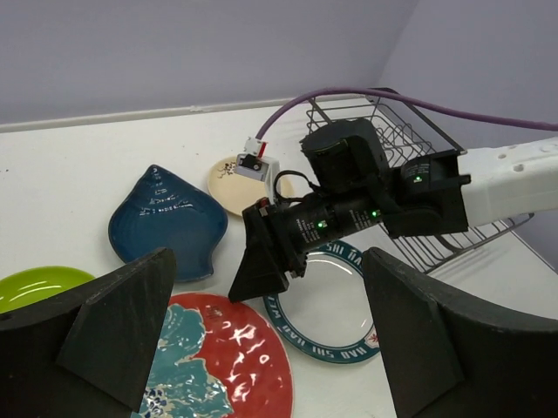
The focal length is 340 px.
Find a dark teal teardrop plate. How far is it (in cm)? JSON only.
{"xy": [166, 212], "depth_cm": 49.9}
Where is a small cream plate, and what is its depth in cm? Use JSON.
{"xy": [235, 191], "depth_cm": 58.9}
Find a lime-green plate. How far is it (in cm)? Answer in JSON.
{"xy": [26, 287], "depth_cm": 38.9}
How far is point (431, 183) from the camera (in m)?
0.309
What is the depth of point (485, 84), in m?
0.759
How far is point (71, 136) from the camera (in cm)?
57.4
